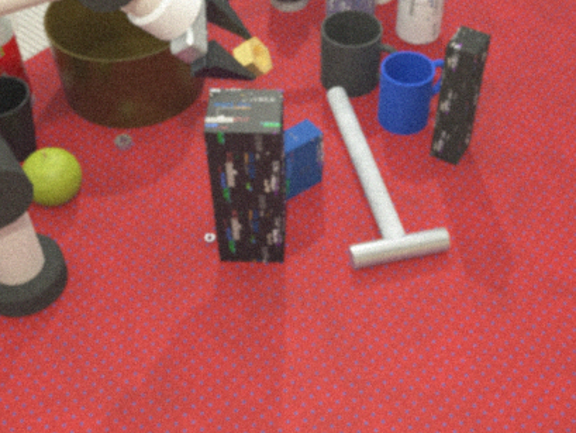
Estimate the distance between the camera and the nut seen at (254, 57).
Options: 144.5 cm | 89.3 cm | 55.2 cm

89.3 cm

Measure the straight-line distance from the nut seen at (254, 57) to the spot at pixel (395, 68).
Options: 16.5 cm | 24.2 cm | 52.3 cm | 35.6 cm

24.2 cm

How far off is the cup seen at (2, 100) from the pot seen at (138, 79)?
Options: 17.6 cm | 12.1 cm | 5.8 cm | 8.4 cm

17.6 cm

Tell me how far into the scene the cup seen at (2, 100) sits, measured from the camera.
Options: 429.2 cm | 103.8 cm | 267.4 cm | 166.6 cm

103.8 cm

